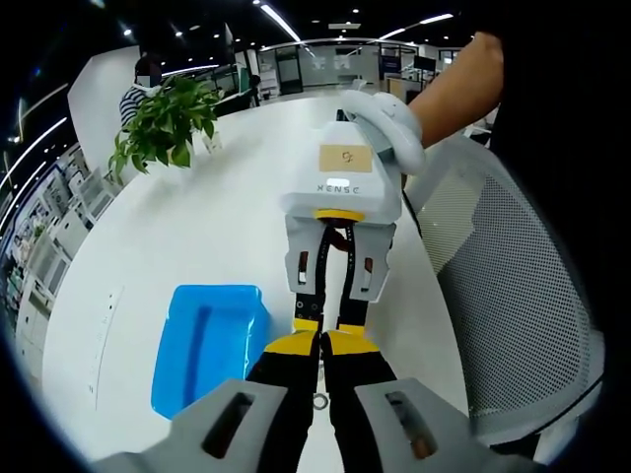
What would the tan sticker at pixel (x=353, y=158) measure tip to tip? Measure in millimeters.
24 mm end to end.

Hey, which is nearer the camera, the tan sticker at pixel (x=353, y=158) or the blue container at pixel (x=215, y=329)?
The tan sticker is closest.

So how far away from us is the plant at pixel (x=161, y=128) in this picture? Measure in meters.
0.346 m, roughly.

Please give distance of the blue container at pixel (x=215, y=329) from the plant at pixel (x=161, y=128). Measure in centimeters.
Looks like 47.7 cm.

